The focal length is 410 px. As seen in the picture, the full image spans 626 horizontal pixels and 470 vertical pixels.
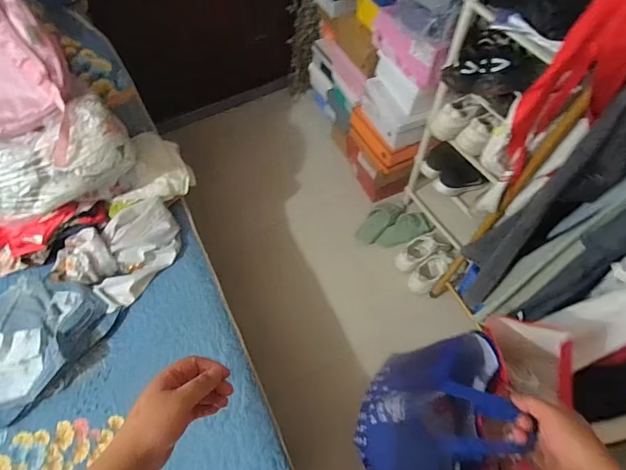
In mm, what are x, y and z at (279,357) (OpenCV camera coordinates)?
(-133, 476, 1600)

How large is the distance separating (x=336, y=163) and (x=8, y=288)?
1294mm

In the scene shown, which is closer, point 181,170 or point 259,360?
point 181,170

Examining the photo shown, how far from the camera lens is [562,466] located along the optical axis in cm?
42.8

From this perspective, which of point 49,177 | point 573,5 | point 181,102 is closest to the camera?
point 573,5

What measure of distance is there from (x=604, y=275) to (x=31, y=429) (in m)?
1.34

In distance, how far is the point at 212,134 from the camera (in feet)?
5.33

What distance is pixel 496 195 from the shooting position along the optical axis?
101.0 centimetres

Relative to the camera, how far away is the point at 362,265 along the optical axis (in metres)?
1.72

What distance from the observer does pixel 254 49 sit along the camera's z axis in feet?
5.98

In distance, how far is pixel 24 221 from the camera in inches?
43.50

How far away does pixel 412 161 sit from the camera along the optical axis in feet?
4.97

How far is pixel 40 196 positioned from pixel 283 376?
1021 millimetres

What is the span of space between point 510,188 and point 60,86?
1.15 metres

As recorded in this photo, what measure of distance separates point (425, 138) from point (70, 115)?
3.484 ft

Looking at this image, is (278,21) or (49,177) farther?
(278,21)

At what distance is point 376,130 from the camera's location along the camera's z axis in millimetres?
1485

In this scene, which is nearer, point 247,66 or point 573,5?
point 573,5

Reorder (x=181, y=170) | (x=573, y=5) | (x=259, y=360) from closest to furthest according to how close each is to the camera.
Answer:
(x=573, y=5) → (x=181, y=170) → (x=259, y=360)

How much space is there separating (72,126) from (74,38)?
0.28 meters

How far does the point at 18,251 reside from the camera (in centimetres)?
113.5

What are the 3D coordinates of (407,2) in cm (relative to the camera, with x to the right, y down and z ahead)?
(26.6, -65.6, 117.3)

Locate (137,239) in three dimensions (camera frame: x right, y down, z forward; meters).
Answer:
(-0.508, 0.014, 1.170)
